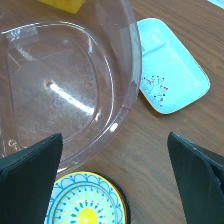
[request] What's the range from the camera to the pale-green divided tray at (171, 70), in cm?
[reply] 39.3 cm
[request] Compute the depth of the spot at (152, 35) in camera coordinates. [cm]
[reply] 41.7 cm
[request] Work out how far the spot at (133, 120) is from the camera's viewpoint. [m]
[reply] 0.373 m
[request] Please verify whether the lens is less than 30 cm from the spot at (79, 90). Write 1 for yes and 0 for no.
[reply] 0
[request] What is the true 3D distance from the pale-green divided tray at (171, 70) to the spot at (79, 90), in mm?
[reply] 201 mm
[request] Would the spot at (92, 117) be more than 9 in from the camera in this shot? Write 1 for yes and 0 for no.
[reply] 1
